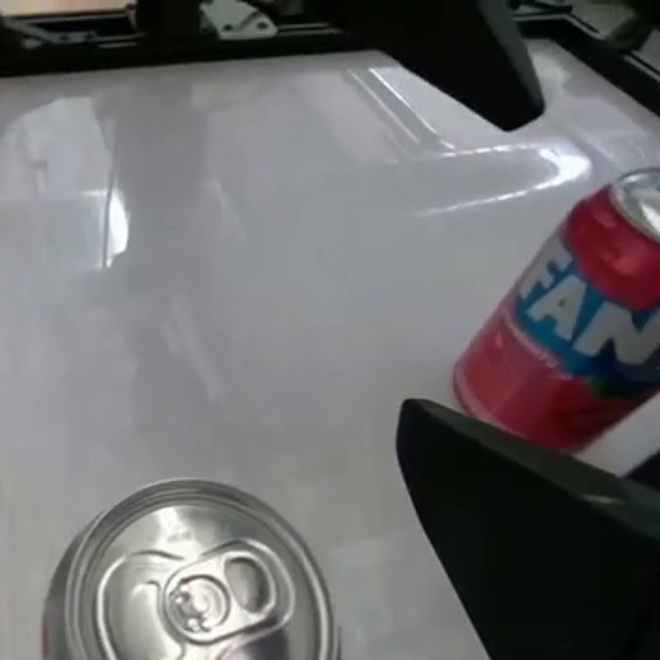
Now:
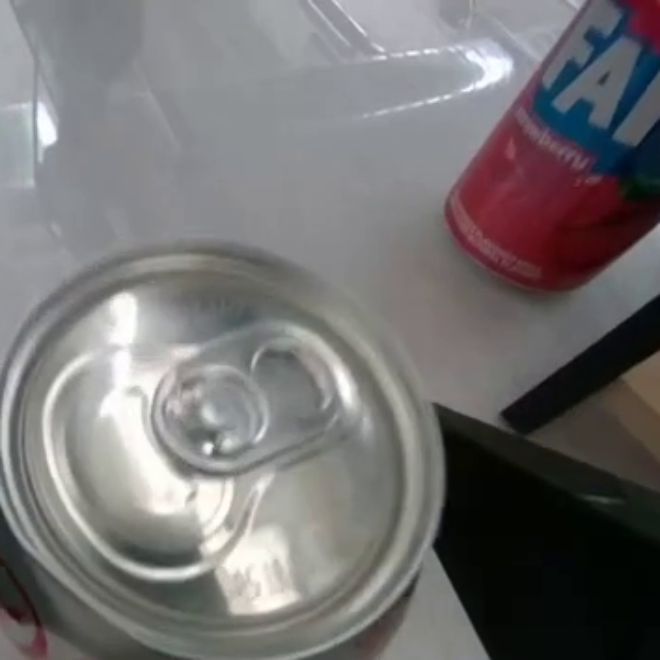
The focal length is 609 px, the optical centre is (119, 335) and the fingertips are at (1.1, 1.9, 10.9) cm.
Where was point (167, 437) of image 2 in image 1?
[170, 616]
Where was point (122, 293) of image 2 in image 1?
[153, 510]
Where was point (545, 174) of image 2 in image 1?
[526, 366]
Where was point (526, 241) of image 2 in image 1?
[517, 417]
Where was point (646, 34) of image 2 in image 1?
[588, 276]
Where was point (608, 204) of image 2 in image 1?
[583, 397]
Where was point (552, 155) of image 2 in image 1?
[530, 352]
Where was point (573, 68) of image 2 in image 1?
[541, 287]
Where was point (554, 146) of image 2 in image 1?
[531, 346]
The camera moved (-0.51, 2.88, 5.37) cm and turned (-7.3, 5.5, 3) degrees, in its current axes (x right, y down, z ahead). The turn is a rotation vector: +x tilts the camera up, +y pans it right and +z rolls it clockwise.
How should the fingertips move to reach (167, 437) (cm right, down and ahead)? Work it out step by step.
Same point in image 1: (170, 616)
Lens distortion: small
Without the rotation = (170, 616) rotated by (7.3, -5.5, -3) degrees = (122, 524)
Disparity in y = 524 − 437 = 87 px
Pixels from centre = 524 − 335 = 189 px
Depth = (focal length × move down − pixels from centre × move ahead) ÷ disparity = (609 × 2.88 − 189 × 5.37) ÷ 87 = (1753.92 − 1014.93) ÷ 87 = 738.99 ÷ 87 = 8.5 cm
Right of the camera = (x − centre x) × depth ÷ focal length = (167 − 119) × 8.5 ÷ 609 = 0.7 cm
Down from the camera = (y − centre y) × depth ÷ focal length = (437 − 335) × 8.5 ÷ 609 = 1.4 cm
From the fingertips = (right, down, depth) − fingertips = (0.7, 1.4, 8.5) − (1.1, 1.9, 10.9) = (-0.4, -0.5, -2.4) cm
Between the fingers? maybe
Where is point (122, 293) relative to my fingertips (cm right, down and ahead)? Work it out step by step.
Same point in image 1: (153, 510)
Lens distortion: small
Without the rotation = (153, 510) rotated by (7.3, -5.5, -3) degrees = (101, 428)
Disparity in y = 428 − 293 = 135 px
Pixels from centre = 428 − 335 = 93 px
Depth = (focal length × move down − pixels from centre × move ahead) ÷ disparity = (609 × 2.88 − 93 × 5.37) ÷ 135 = (1753.92 − 499.41) ÷ 135 = 1254.51 ÷ 135 = 9.3 cm
Right of the camera = (x − centre x) × depth ÷ focal length = (122 − 119) × 9.3 ÷ 609 = 0.0 cm
Down from the camera = (y − centre y) × depth ÷ focal length = (293 − 335) × 9.3 ÷ 609 = -0.6 cm
From the fingertips = (right, down, depth) − fingertips = (0.0, -0.6, 9.3) − (1.1, 1.9, 10.9) = (-1.1, -2.5, -1.6) cm
Between the fingers? no
